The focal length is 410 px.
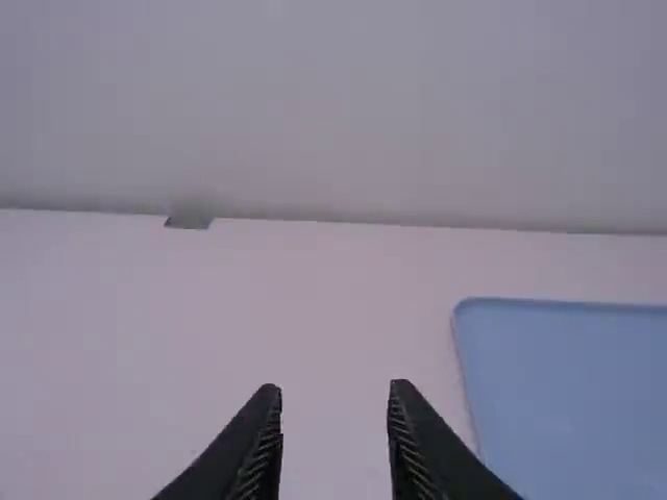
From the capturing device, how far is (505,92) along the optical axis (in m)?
0.497

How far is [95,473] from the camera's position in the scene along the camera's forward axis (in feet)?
1.020

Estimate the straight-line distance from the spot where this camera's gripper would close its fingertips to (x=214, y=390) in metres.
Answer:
0.310

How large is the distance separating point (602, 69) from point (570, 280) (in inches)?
9.95

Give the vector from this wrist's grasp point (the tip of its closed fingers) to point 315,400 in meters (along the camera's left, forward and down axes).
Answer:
(0.018, 0.270, 0.095)

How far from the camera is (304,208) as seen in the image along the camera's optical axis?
0.612 m

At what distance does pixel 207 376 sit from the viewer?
38.2 cm

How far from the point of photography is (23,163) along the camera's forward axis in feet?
1.941

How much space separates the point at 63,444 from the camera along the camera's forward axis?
32.8 cm

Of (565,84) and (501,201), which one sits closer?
(565,84)

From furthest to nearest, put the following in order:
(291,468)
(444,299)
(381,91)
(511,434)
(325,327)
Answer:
(381,91) > (444,299) > (325,327) > (511,434) > (291,468)

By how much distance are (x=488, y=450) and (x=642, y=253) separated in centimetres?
39.6

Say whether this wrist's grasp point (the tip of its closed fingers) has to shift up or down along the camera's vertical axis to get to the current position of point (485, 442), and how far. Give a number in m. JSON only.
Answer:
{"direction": "down", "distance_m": 0.120}

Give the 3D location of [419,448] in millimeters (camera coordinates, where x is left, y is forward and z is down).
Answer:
(-16, 75, 36)

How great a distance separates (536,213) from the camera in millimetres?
595

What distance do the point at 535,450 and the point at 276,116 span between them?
0.462m

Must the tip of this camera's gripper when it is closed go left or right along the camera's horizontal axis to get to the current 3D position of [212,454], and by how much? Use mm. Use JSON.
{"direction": "left", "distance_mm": 20}

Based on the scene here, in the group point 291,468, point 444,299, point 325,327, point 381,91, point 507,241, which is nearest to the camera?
point 291,468

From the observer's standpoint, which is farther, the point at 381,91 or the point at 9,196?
the point at 9,196

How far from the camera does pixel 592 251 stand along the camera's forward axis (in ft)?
1.789

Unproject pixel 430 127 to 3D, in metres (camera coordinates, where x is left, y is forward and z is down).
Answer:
(-0.124, 0.528, -0.165)

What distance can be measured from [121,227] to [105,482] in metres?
0.364

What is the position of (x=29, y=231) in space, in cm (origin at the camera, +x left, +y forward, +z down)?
(42.4, 56.2, -3.2)

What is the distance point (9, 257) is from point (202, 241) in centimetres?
23.9

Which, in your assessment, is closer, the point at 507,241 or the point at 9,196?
the point at 507,241

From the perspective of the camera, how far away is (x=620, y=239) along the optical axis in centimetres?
57.1

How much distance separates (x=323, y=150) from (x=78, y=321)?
35.7 centimetres
